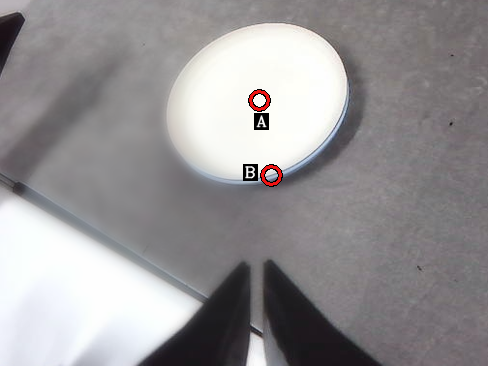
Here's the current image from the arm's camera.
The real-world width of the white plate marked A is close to 20.2cm.
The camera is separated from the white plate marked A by 50.1cm.
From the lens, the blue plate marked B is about 42.9cm away.
